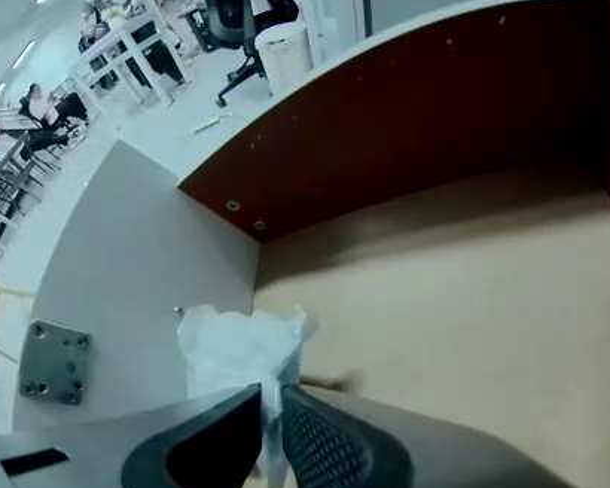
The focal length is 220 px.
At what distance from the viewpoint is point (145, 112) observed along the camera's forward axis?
179.2cm

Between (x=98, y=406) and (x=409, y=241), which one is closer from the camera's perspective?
(x=98, y=406)

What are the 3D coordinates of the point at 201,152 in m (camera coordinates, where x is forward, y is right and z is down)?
(1.147, -0.558, -0.527)

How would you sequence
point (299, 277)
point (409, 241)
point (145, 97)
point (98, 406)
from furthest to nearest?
point (145, 97), point (299, 277), point (409, 241), point (98, 406)

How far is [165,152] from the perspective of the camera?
4.088ft

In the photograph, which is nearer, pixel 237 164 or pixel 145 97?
pixel 237 164

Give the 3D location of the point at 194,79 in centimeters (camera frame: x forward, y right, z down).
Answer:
(193.6, -107.0, -175.2)

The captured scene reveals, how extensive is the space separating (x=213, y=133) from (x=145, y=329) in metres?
1.399

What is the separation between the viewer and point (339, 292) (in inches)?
6.53

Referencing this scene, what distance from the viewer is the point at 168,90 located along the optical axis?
6.357ft

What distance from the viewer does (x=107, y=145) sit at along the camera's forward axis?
1640 mm

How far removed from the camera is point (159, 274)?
5.36 inches

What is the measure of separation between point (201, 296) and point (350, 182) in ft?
0.463

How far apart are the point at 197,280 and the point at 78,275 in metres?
0.085

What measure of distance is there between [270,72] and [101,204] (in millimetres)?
1146

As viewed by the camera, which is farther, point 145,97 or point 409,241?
point 145,97

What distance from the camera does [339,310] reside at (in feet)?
0.525

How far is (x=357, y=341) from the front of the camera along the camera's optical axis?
14.5cm

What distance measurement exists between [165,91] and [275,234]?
2288mm

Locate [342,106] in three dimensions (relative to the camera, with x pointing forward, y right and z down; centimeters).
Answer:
(11.3, 2.1, -7.3)

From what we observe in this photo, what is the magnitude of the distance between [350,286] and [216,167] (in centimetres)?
12.7

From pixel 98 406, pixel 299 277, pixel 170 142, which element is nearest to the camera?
pixel 98 406

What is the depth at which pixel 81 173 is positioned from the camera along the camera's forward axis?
1509 millimetres
